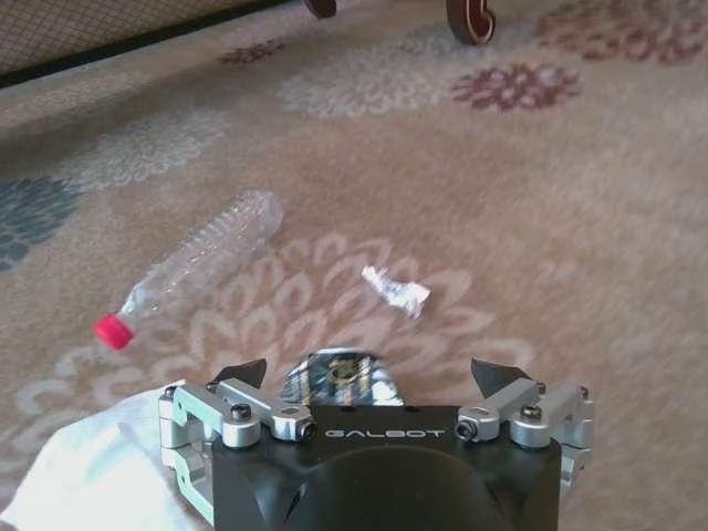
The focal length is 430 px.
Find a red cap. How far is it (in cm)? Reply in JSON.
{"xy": [112, 331], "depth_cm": 38.1}
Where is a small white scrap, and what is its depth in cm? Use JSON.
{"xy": [409, 295], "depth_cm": 39.4}
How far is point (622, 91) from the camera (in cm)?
65.3
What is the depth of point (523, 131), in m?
0.613
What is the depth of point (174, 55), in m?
1.399
